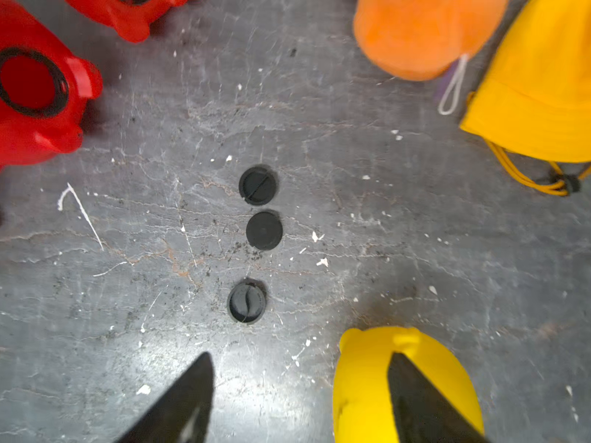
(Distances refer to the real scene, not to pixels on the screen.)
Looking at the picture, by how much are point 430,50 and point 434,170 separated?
0.339 feet

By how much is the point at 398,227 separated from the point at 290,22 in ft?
0.728

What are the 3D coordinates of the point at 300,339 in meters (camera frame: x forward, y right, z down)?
(0.234, 0.005, 0.104)

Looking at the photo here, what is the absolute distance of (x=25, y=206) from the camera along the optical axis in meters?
0.239

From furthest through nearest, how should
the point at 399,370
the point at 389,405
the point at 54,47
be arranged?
the point at 54,47, the point at 389,405, the point at 399,370

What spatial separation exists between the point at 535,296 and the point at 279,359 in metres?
0.260

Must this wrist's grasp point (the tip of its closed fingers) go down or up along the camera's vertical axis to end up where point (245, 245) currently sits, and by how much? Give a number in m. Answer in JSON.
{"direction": "up", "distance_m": 0.030}

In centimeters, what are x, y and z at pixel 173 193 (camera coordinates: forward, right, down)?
(24.1, -11.6, -2.5)

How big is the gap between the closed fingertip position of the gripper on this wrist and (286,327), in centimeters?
14.6

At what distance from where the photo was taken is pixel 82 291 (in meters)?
0.235

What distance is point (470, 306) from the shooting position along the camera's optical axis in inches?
9.36

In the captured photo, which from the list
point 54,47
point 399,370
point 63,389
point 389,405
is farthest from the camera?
point 63,389

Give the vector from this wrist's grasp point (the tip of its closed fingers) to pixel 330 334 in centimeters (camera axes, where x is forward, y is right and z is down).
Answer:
(14.0, 2.9, 4.9)

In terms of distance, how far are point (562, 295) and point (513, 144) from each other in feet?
0.495

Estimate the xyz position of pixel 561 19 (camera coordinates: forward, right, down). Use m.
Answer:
(0.230, 0.257, -0.181)

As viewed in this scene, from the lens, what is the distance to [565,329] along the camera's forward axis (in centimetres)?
23.7

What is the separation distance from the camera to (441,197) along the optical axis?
24.4 cm

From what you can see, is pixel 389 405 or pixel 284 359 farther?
pixel 284 359

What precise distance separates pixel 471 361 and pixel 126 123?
1.299 feet

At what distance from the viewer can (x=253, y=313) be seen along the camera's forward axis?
0.771ft

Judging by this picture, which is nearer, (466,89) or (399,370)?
(399,370)

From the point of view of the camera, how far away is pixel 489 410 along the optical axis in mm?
232

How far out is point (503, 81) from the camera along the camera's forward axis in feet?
0.774

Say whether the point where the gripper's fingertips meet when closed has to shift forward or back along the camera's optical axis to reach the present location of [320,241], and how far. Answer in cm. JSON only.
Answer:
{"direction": "forward", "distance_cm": 14.5}

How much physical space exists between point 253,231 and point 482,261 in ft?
0.749

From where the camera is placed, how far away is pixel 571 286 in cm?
24.0
